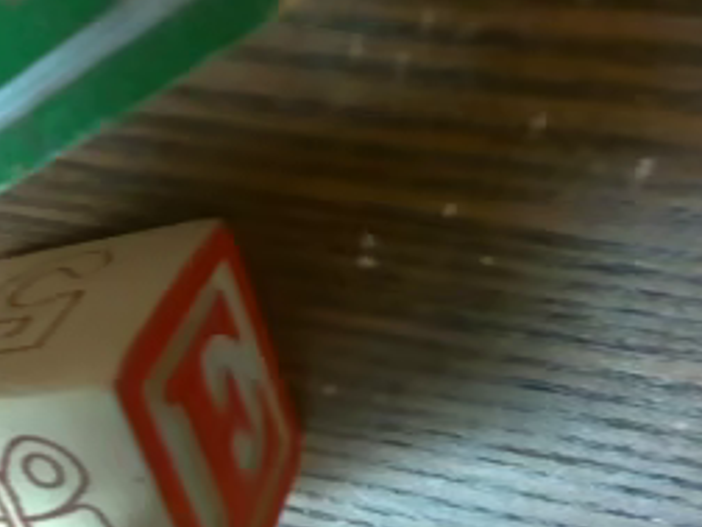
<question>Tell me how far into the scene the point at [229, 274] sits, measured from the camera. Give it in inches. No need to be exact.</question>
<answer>3 in</answer>
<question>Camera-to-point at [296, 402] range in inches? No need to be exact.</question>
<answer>4 in</answer>
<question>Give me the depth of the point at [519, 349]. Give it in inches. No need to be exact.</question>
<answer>4 in</answer>
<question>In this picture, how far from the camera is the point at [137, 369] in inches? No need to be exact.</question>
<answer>3 in</answer>
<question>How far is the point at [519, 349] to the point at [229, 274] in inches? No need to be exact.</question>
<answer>1 in</answer>
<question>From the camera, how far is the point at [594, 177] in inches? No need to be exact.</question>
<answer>3 in</answer>
